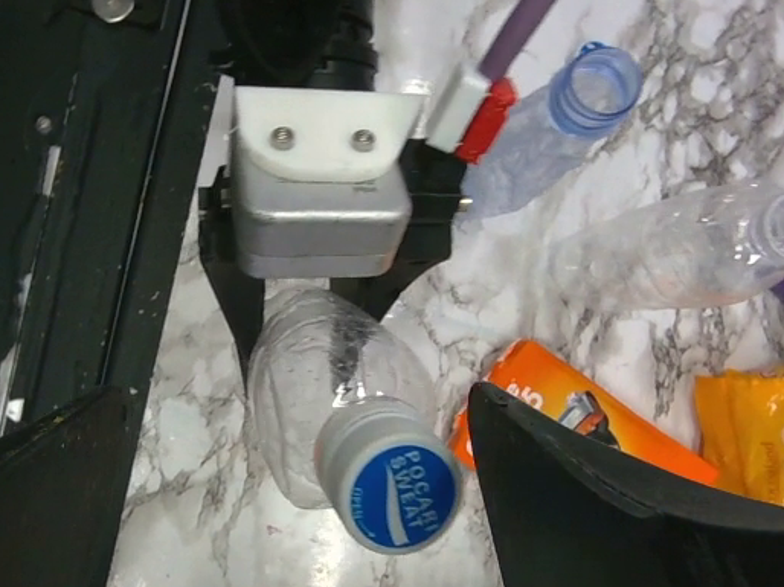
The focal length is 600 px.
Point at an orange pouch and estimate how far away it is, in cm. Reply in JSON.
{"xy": [533, 374], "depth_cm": 42.6}
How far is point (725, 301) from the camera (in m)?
0.30
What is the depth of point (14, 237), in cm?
42.6
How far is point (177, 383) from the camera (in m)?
0.43
